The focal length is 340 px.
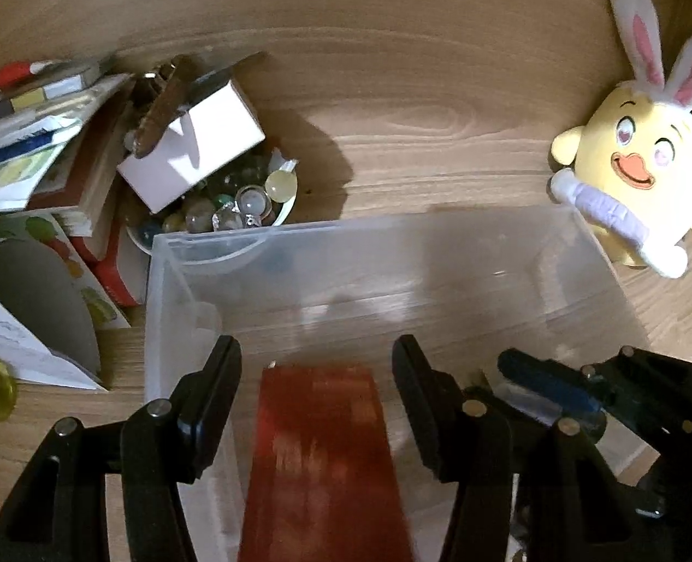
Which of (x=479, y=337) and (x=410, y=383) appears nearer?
(x=410, y=383)

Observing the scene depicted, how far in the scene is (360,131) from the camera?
0.793ft

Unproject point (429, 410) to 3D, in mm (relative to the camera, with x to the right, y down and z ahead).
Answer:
(22, 34, 82)

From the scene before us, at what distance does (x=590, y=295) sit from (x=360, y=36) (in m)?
0.230

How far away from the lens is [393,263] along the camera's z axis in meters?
0.192

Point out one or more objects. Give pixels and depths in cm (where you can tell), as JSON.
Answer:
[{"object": "tabletop", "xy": [427, 113], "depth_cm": 24.0}, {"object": "clear plastic bin", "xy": [373, 228]}]

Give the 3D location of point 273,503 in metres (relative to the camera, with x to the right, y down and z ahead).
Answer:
(-0.023, 0.077, 0.095)

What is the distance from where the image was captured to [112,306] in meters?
0.165

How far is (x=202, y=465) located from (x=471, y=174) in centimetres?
32.5

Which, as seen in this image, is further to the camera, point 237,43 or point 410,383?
point 237,43

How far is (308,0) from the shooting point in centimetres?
14.6

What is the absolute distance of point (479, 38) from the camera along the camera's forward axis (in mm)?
187

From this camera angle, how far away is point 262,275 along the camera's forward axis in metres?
0.174

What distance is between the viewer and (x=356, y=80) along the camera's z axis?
20.3 cm

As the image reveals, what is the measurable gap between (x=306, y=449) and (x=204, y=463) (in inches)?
2.16

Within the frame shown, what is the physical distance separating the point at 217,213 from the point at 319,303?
8.4cm

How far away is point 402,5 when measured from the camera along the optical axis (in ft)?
0.523

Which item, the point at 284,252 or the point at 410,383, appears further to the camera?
the point at 284,252
